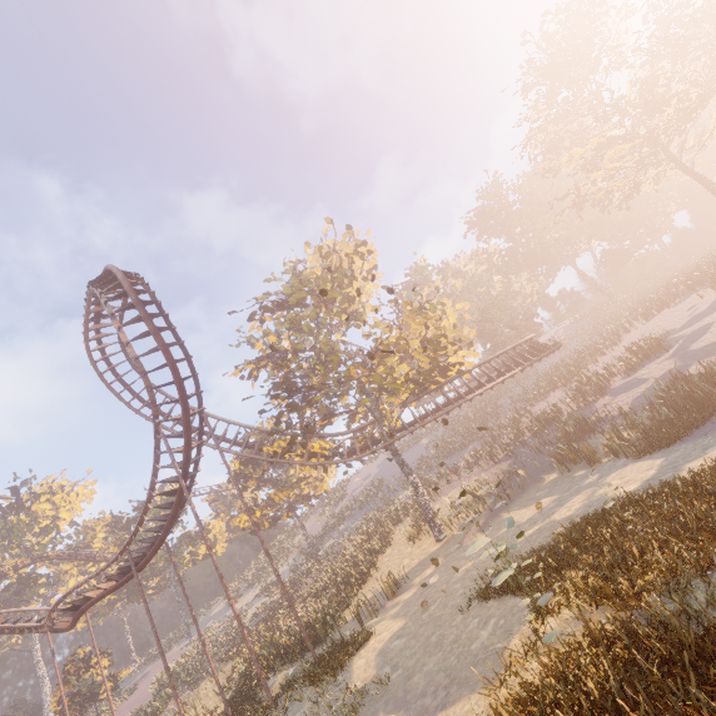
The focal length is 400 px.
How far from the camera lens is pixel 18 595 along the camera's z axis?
48.0m

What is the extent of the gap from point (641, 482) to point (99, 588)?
26.7 meters

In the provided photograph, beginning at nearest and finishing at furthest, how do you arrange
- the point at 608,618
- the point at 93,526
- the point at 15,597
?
the point at 608,618, the point at 15,597, the point at 93,526

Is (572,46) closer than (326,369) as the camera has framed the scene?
No

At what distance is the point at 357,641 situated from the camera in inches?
588

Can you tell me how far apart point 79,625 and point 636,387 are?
75403mm

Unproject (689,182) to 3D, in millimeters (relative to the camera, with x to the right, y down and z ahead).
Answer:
(61280, -32647, 76252)

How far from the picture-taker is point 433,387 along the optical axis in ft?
91.8

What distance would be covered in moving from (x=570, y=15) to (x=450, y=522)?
142 feet

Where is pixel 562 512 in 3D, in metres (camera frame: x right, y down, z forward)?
(7.53, 5.70, 15.05)

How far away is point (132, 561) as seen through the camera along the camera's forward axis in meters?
20.3

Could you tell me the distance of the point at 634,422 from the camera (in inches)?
785

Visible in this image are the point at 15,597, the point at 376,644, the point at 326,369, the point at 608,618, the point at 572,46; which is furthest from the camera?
the point at 15,597

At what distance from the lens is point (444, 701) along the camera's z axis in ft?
26.8

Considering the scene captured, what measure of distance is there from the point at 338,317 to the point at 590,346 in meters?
30.7

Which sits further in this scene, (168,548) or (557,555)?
(168,548)

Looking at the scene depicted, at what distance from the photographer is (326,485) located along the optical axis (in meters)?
46.3

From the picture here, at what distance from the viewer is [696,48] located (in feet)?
98.5

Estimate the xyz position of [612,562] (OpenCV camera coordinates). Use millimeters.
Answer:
(4830, 3890, 7793)

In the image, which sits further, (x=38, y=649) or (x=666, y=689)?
(x=38, y=649)

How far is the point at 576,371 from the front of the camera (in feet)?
125

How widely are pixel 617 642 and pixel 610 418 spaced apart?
17.7m

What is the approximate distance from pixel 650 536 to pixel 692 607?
107 inches
